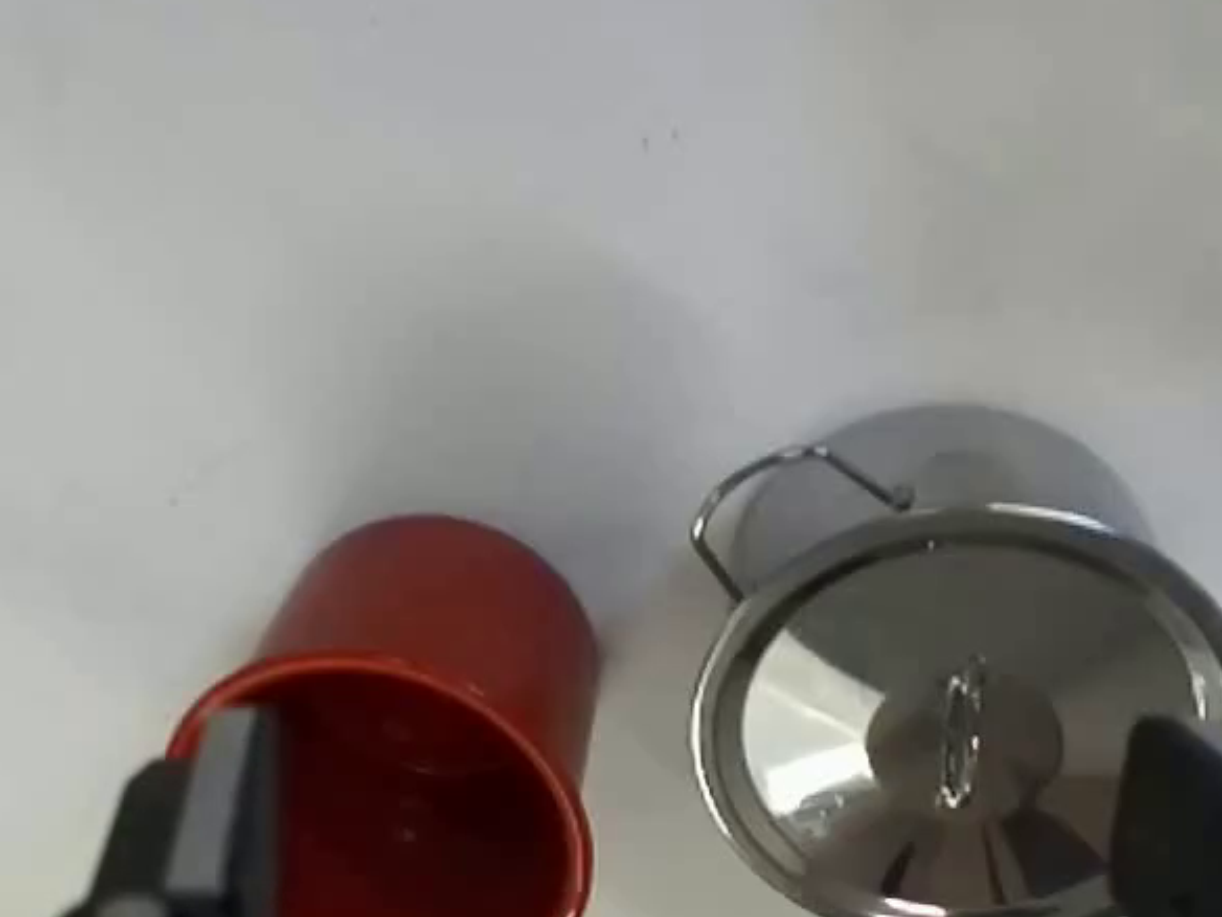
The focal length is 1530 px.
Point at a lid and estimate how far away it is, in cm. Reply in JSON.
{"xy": [934, 677], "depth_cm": 28.9}
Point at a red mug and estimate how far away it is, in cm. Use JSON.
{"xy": [423, 671], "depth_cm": 29.8}
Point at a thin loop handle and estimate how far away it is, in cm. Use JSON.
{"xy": [804, 451], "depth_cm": 33.7}
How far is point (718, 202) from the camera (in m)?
0.322
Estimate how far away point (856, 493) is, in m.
0.304
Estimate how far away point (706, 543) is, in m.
0.356
